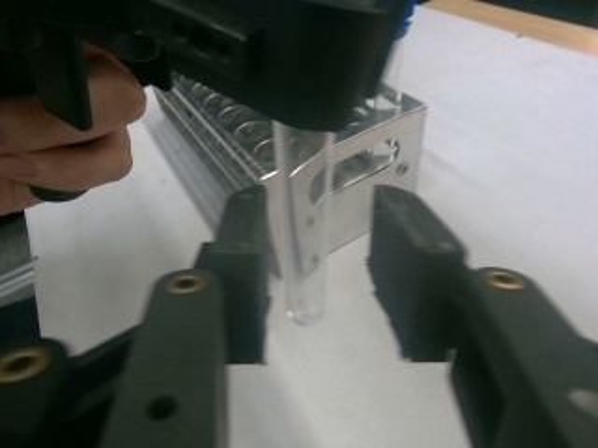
- What distance is the surface at (406, 286) from the camera at?
- 7.8 cm
- What distance is the surface at (583, 241) from the camera at?
- 23.1 cm
- What distance is the surface at (484, 152) from the camera at?
- 29.8 cm
- What distance is the surface at (66, 267) from the camera at?
- 26.5 cm
